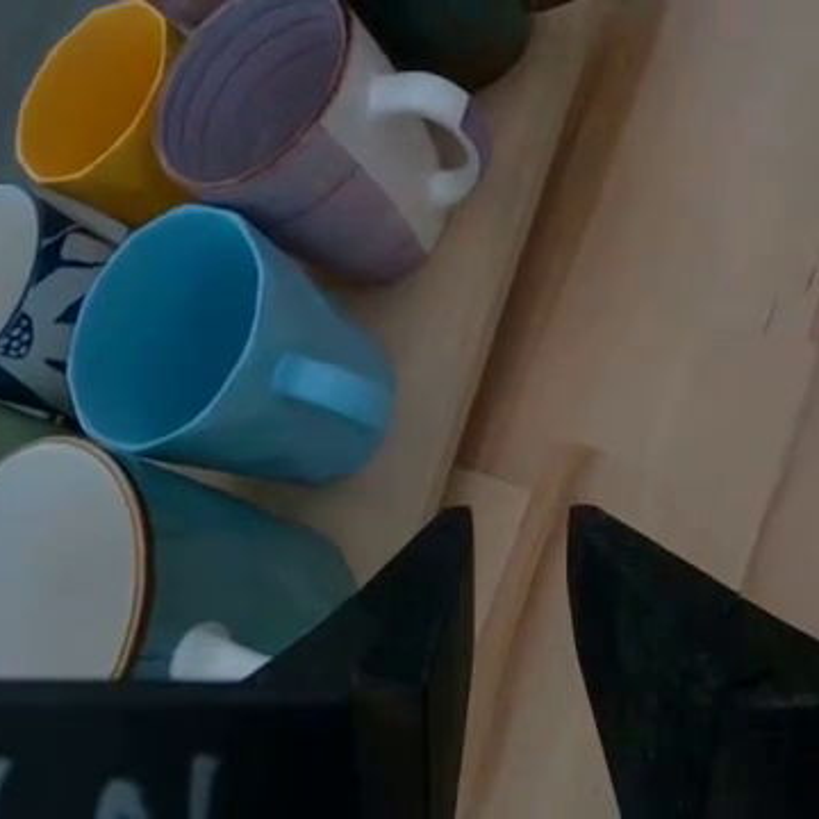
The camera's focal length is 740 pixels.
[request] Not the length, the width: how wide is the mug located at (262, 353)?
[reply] About 78 millimeters across.
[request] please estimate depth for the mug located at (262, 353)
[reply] That's 227 millimeters.
